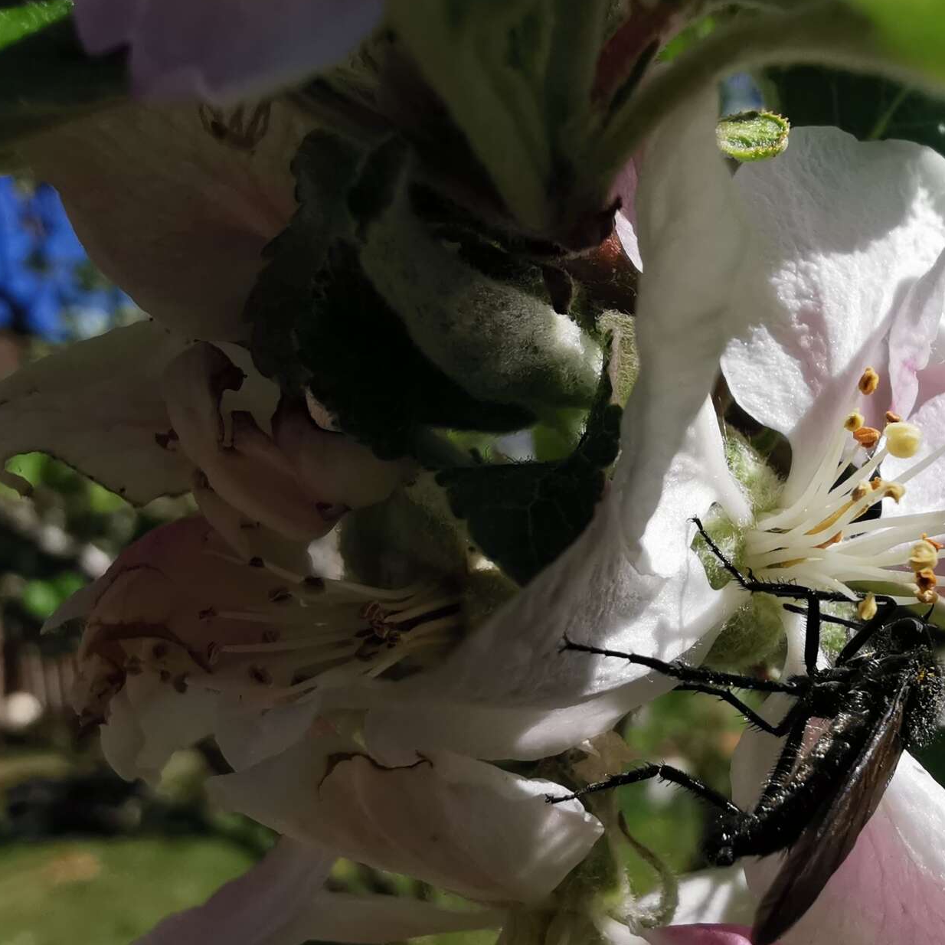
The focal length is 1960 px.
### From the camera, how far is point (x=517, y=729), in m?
0.053 metres or so.

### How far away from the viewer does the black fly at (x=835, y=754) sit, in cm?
Roughly 7.0 centimetres.

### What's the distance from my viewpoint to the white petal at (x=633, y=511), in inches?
2.0 inches, roughly.

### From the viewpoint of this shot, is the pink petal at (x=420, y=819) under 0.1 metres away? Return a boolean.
true

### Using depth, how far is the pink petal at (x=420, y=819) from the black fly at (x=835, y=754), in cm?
Close to 1.8 centimetres.

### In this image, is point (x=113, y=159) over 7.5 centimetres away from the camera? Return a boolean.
false

